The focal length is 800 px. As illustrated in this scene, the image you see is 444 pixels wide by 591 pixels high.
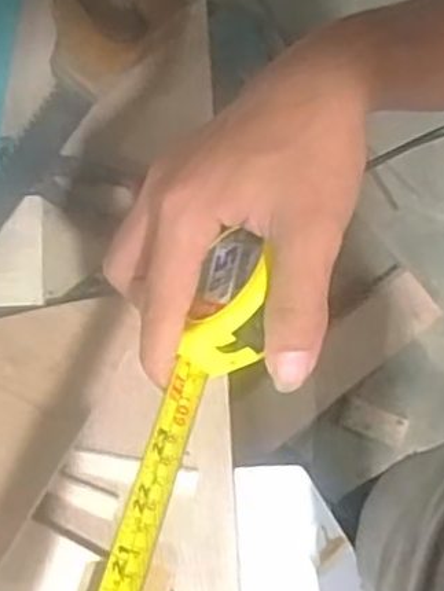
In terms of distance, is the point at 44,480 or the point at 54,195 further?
the point at 54,195

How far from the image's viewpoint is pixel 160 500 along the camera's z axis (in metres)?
0.327

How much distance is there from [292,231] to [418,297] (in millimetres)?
1264

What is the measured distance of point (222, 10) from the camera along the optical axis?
1.680 m

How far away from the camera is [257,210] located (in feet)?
1.036

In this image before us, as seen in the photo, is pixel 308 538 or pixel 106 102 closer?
pixel 308 538

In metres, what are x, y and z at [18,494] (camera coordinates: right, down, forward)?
(-0.131, 0.128, 0.508)

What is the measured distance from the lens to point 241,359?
344 millimetres

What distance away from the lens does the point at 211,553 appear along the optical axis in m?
0.543

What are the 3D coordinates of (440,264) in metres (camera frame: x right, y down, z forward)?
(0.409, -0.059, 1.562)

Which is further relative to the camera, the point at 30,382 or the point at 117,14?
the point at 117,14

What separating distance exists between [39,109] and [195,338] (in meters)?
0.322

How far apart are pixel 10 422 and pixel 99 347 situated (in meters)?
0.077

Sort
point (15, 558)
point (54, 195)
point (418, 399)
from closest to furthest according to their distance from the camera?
1. point (15, 558)
2. point (54, 195)
3. point (418, 399)

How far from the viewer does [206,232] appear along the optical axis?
32.2 cm

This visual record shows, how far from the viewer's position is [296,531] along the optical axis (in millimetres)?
541

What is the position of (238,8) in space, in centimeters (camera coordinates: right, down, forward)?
(3.3, -60.3, 169.5)

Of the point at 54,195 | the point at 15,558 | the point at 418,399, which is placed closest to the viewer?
the point at 15,558

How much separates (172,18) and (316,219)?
1.221 feet

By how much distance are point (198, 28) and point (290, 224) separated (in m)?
0.367

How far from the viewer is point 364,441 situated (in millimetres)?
1433

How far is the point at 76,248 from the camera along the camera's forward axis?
22.82 inches

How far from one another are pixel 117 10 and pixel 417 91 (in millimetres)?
340
